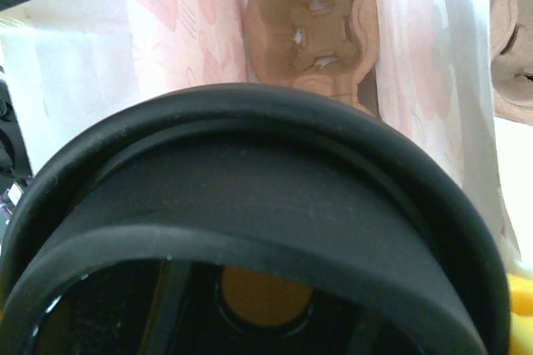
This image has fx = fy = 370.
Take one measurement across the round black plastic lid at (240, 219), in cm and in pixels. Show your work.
Physical span ≈ 7.9 cm
Opposite edges: (12, 219), (480, 219)
Span in pixels = 480 − 12 = 468 px
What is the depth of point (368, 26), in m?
0.259
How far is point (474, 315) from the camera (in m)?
0.061
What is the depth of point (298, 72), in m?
0.308
